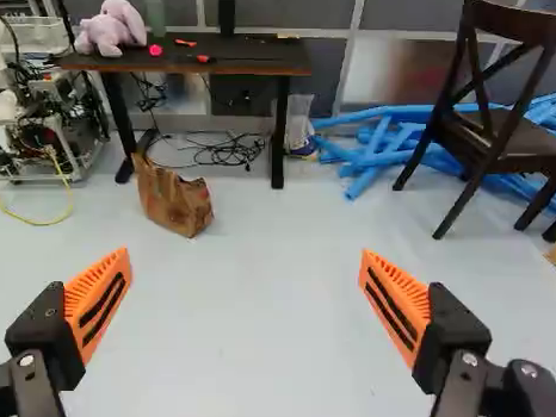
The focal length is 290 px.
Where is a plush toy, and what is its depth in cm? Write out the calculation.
Location: (110, 27)
Edge pixels: (75, 43), (141, 15)
Span in the image = sqrt((141 - 75)**2 + (43 - 15)**2) = 72 px
True span ~ 30.6 cm
Distance = focal length * true span / span in the image = 290 * 30.6 / 72 = 123.2 cm
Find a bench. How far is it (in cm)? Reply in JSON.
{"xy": [271, 55], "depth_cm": 126.5}
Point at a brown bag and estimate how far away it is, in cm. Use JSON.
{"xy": [173, 201], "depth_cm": 122.4}
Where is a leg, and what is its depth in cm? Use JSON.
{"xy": [119, 126], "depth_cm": 154.2}
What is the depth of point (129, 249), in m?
1.243
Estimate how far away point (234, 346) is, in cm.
94.0
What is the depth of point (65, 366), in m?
0.115
